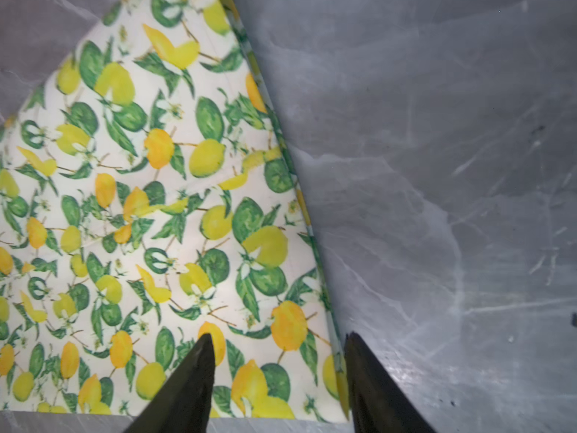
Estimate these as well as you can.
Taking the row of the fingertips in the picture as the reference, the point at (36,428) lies below it.
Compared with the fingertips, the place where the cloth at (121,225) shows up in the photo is higher.
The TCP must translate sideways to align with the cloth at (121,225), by 11.0 cm left.
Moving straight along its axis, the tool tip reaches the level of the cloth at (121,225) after 8.4 cm.
